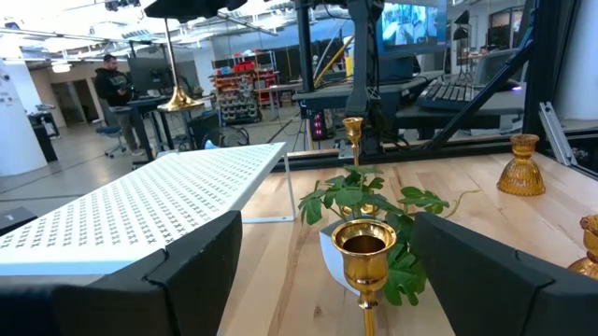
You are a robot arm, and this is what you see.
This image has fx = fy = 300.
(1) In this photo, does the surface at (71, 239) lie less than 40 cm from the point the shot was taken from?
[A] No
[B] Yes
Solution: B
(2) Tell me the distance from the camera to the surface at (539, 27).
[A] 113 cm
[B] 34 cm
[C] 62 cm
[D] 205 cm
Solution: C
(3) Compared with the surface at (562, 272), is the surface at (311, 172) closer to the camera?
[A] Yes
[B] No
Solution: B
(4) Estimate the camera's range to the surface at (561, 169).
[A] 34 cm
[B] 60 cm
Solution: B
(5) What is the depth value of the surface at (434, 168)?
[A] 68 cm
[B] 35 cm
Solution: A
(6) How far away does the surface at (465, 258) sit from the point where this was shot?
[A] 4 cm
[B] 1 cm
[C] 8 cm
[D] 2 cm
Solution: C
